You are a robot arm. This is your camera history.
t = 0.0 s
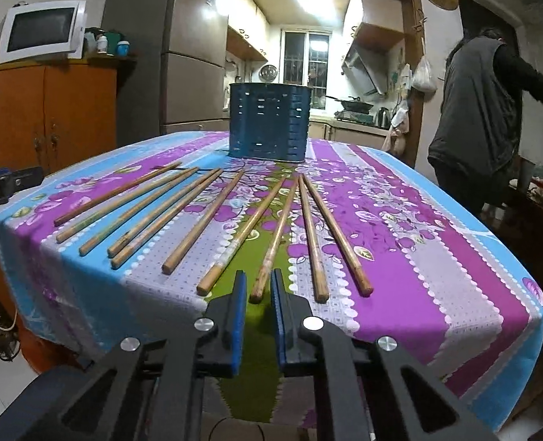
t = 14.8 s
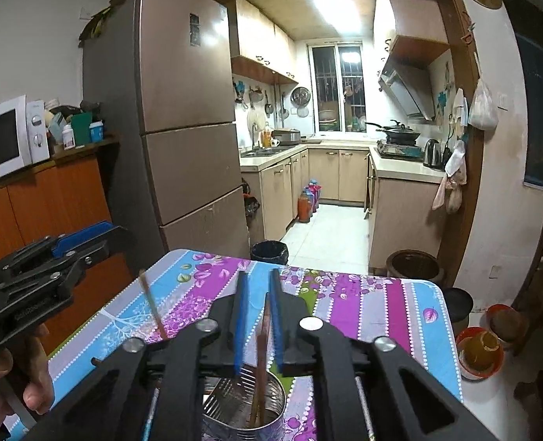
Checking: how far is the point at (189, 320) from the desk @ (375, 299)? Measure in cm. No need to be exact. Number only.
40
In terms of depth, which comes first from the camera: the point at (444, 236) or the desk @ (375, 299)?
desk @ (375, 299)
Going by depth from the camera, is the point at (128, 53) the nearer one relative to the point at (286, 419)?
No.
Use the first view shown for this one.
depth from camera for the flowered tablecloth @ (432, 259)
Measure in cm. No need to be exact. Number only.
17
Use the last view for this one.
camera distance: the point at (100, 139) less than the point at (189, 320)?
No.
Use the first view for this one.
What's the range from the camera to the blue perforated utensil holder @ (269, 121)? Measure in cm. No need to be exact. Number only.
39
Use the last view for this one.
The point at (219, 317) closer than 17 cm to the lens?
Yes.
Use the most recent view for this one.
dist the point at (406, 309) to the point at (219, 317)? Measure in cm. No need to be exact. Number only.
48
